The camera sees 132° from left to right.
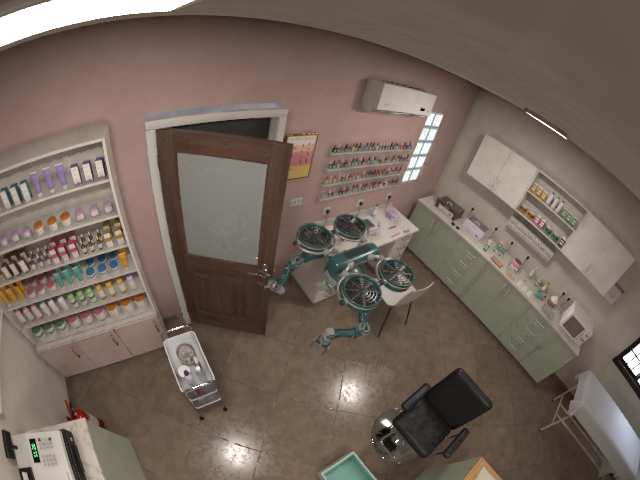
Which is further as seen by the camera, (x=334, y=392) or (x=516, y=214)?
(x=516, y=214)

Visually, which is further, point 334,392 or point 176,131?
point 334,392

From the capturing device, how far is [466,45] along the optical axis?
30.0 cm

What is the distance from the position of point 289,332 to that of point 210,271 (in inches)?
45.43

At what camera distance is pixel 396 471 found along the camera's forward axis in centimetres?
182.0

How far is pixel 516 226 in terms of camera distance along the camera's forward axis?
3.043m

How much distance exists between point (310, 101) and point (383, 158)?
1.148 m

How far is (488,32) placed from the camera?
17.0cm

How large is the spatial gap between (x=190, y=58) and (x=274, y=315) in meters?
2.478

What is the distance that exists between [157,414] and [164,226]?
164.5 cm

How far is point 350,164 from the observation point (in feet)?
8.338

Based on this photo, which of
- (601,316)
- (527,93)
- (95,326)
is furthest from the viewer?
(601,316)

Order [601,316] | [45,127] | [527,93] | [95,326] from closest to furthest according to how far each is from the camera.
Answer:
[527,93], [45,127], [95,326], [601,316]

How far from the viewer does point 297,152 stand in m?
2.084

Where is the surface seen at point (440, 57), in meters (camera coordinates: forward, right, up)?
(0.802, 0.444, 0.673)

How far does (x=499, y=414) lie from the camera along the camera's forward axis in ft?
7.610

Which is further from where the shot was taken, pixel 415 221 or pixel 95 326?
pixel 415 221

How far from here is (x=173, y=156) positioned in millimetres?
1375

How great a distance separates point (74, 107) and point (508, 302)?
440.2 cm

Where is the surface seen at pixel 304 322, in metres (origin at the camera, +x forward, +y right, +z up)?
(2.882, -0.166, -0.884)

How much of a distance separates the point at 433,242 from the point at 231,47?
3394mm

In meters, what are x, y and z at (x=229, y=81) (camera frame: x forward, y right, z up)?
(1.415, -0.542, 0.950)

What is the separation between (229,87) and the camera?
4.734 ft
